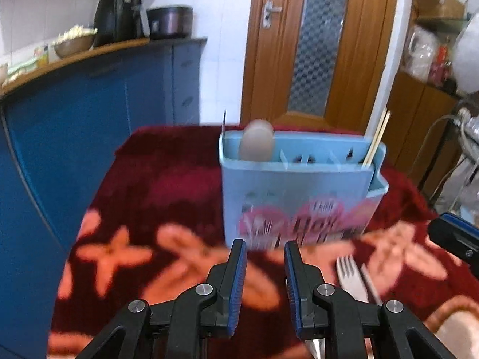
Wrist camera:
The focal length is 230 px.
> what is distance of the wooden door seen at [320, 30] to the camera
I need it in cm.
107.9 cm
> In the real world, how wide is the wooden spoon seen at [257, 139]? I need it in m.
0.026 m
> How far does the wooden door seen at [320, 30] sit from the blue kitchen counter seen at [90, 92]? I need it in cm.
123.1 cm
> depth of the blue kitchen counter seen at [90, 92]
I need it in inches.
17.9 in
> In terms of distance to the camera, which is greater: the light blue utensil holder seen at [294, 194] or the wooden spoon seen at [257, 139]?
The light blue utensil holder
